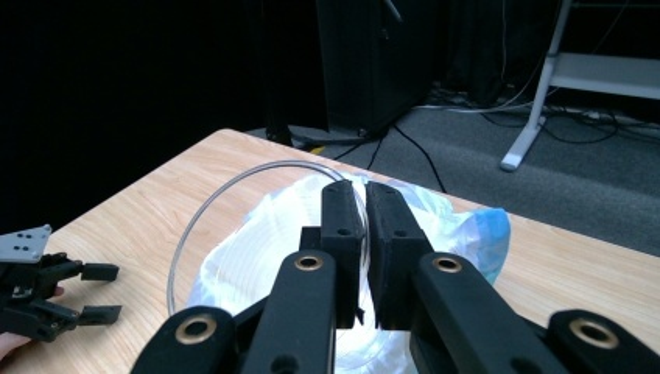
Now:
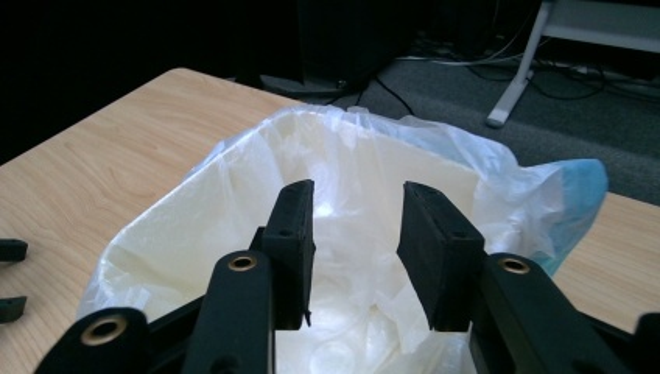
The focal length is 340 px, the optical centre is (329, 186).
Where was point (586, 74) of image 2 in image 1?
[598, 119]
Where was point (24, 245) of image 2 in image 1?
[116, 268]
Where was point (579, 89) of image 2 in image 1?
[592, 133]
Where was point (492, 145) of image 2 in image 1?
[442, 199]
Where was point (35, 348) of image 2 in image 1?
[128, 343]
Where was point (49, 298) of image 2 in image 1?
[135, 308]
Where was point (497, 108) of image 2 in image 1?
[510, 153]
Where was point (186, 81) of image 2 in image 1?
[230, 140]
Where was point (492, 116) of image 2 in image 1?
[506, 160]
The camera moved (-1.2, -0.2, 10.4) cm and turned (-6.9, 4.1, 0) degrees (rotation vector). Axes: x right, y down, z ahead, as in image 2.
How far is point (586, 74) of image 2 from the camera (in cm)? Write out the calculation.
Match in image 1: (598, 119)
Lens distortion: small
With the camera's turn undone = (598, 119) rotated by (6.9, -4.1, 0) degrees = (568, 80)
Disparity in x = 568 - 586 = -18 px
Pixels from centre = 568 - 329 = 239 px
Depth = (focal length · move right - pixels from centre · move ahead) / disparity = (340 · (-1.2) - 239 · 10.4) / (-18) = (-408 - 2485.6) / (-18) = -2893.6 / (-18) = 160.8 cm
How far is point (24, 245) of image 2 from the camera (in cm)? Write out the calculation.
Match in image 1: (116, 268)
Lens distortion: small
With the camera's turn undone = (116, 268) rotated by (6.9, -4.1, 0) degrees = (86, 229)
Disparity in x = 86 - 24 = 62 px
Pixels from centre = 86 - 329 = -243 px
Depth = (focal length · move right - pixels from centre · move ahead) / disparity = (340 · (-1.2) - (-243) · 10.4) / 62 = (-408 - (-2527.2)) / 62 = 2119.2 / 62 = 34.2 cm
